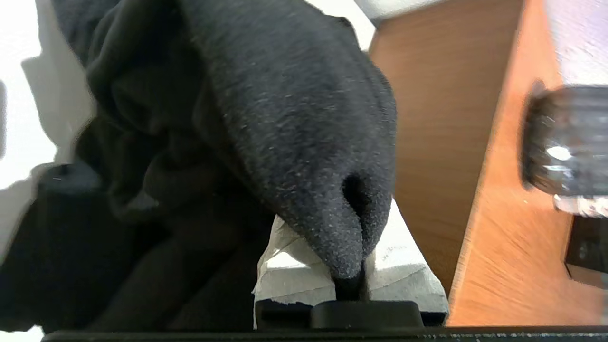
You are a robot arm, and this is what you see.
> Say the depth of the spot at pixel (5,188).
6.1in.
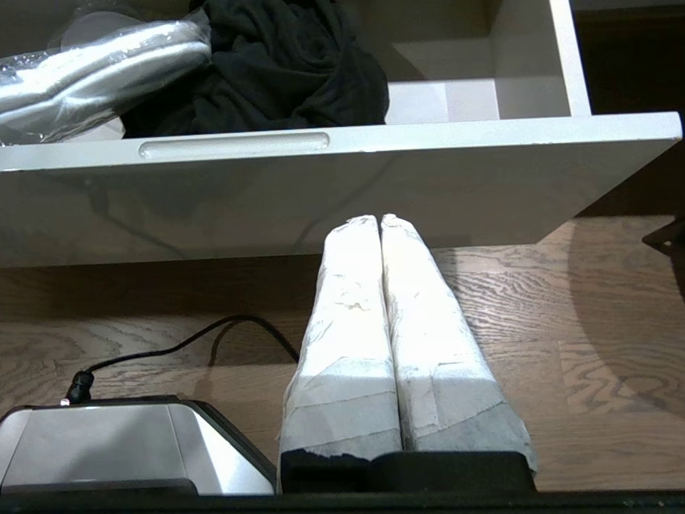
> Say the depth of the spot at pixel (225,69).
16.0in.
